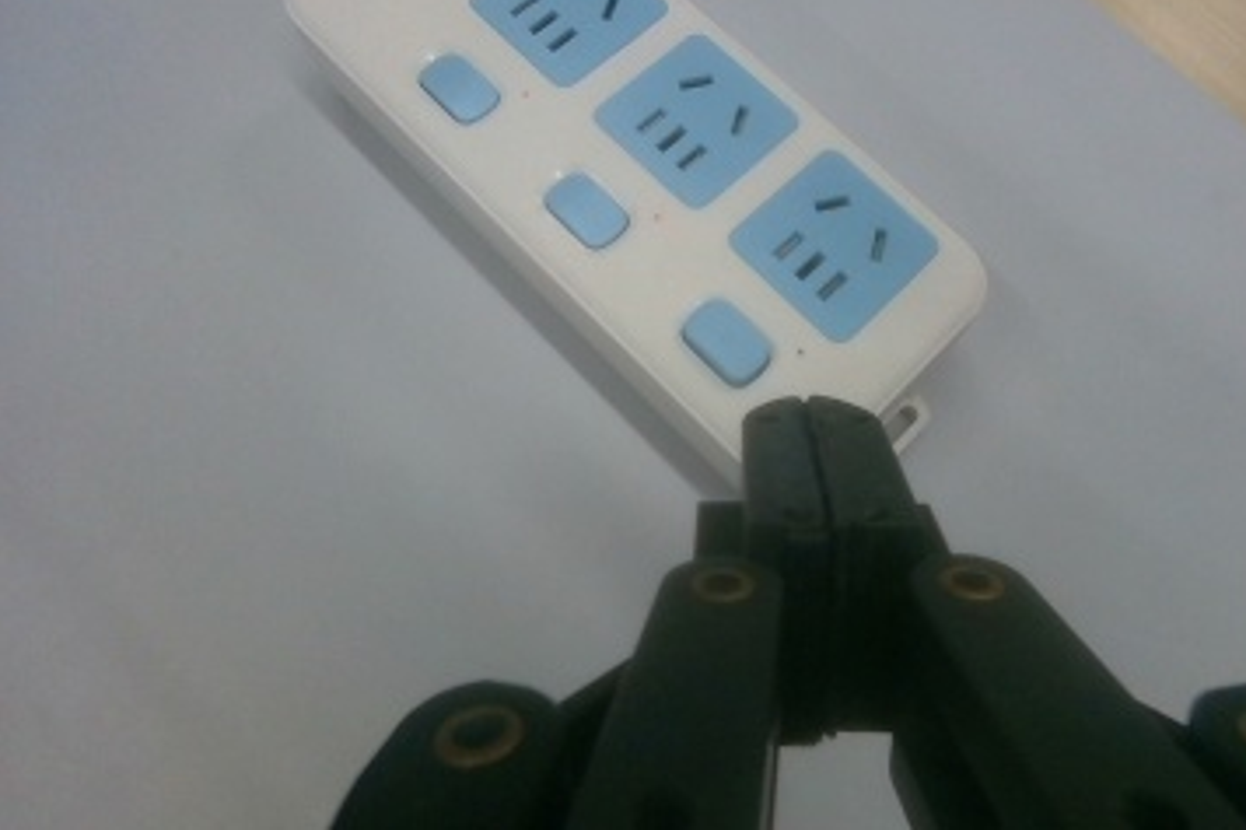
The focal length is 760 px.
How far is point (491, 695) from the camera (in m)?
0.061
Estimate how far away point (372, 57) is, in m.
0.170
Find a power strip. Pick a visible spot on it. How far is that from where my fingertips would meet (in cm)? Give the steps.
Where the fingertips would meet: at (797, 453), depth ~ 11.2 cm
Power strip: at (698, 183), depth ~ 16.5 cm
Forward = object depth - fingertip depth = 16.5 - 11.2 = 5.3 cm
Right of the fingertips ~ -1.7 cm
Down from the fingertips ~ -5.5 cm
Total distance = sqrt(forward**2 + right**2 + down**2) = sqrt(5.3**2 + (-1.7)**2 + (-5.5)**2) = 7.8 cm
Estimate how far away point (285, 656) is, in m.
0.163
